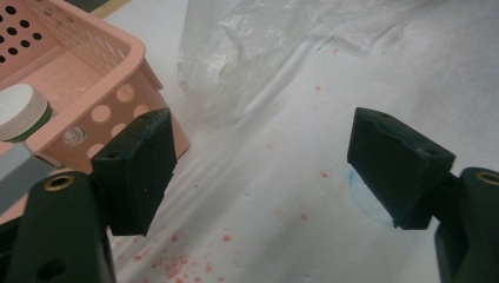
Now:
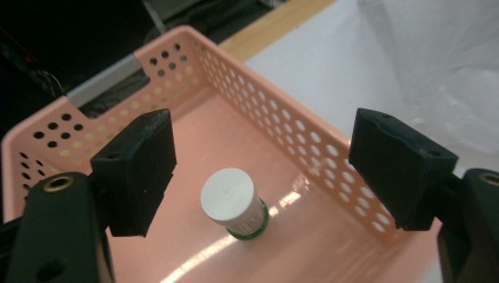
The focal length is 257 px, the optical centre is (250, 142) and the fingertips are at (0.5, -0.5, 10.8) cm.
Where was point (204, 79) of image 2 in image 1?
[49, 36]
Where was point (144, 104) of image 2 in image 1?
out of view
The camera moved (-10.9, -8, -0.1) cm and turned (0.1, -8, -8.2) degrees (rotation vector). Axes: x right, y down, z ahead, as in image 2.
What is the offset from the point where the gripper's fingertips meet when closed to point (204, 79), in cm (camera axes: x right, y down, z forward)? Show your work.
Same point in image 1: (49, 36)
Lens distortion: small
Without the rotation = (49, 36) rotated by (-0.1, 8, 8.2) degrees = (116, 23)
Parallax in x = 116 - 204 = -88 px
Pixels from centre = 116 - 250 = -134 px
Depth = (focal length * move right - pixels from centre * move ahead) / parallax = (257 * (-10.9) - (-134) * (-0.1)) / (-88) = (-2801.3 - 13.4) / (-88) = -2814.7 / (-88) = 32.0 cm
Right of the camera = (x - centre x) * depth / focal length = (204 - 250) * 32.0 / 257 = -5.7 cm
Down from the camera = (y - centre y) * depth / focal length = (79 - 142) * 32.0 / 257 = -7.8 cm
Offset = (right, down, depth) - fingertips = (-5.7, -7.8, 32.0) - (0.5, -0.5, 10.8) = (-6.2, -7.3, 21.2) cm
Between the fingers? no
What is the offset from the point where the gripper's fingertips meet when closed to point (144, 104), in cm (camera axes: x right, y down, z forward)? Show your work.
Same point in image 1: out of view, so can't triangulate
Estimated depth ~ 30.6 cm
Right of the camera = (x - centre x) * depth / focal length = (144 - 250) * 30.6 / 257 = -12.6 cm
Down from the camera = (y - centre y) * depth / focal length = (104 - 142) * 30.6 / 257 = -4.5 cm
Offset = (right, down, depth) - fingertips = (-12.6, -4.5, 30.6) - (0.5, -0.5, 10.8) = (-13.1, -4.0, 19.8) cm
Between the fingers? no
